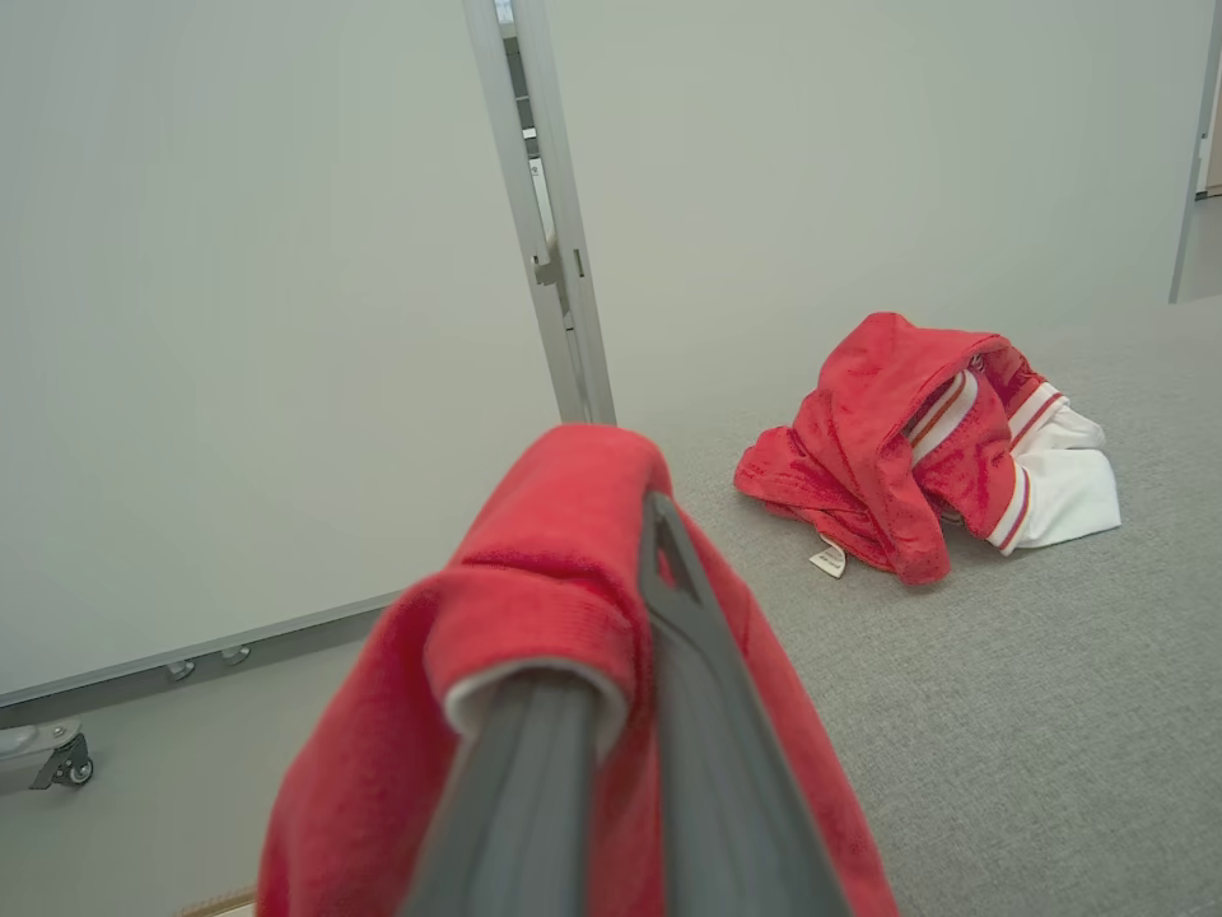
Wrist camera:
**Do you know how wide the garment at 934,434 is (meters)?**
Something like 0.150 m.

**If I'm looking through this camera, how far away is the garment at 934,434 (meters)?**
The depth is 0.341 m.

